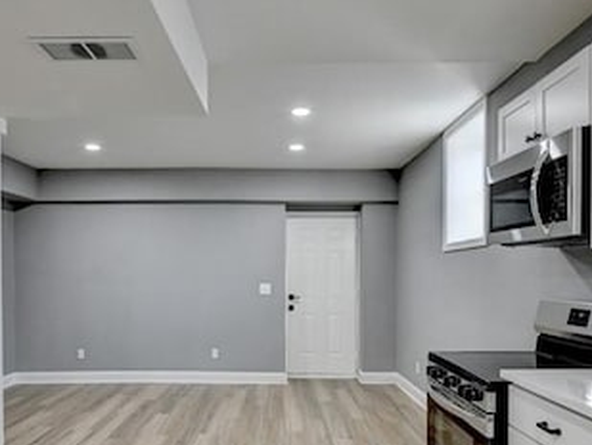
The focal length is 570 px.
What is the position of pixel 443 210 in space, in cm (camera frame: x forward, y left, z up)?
(484, -122, 8)

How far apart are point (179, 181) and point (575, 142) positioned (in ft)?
15.9

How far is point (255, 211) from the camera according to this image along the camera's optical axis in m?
6.59

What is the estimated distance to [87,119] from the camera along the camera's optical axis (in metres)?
4.43

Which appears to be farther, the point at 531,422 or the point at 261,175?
the point at 261,175

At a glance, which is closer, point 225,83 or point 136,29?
point 136,29

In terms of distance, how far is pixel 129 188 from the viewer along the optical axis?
6.42m

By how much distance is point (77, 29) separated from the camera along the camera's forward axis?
82.0 inches

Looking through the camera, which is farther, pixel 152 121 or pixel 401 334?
pixel 401 334

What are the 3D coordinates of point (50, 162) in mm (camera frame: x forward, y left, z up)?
(6037, 2590, 617)

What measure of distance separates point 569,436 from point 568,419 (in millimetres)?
49

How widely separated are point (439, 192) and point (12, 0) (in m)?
3.82

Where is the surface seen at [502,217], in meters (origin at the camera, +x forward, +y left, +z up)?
(2.84, -1.00, 0.01)

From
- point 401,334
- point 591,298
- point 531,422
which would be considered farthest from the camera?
point 401,334

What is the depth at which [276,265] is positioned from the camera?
6.53 meters

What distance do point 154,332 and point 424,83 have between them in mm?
4233

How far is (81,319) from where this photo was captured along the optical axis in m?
6.45

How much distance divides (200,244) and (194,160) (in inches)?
40.8

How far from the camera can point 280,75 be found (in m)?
3.54

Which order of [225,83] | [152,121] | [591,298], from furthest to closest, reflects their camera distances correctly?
1. [152,121]
2. [225,83]
3. [591,298]

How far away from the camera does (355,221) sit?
23.1 feet

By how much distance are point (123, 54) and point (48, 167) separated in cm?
451

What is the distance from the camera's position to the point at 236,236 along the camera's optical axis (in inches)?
258
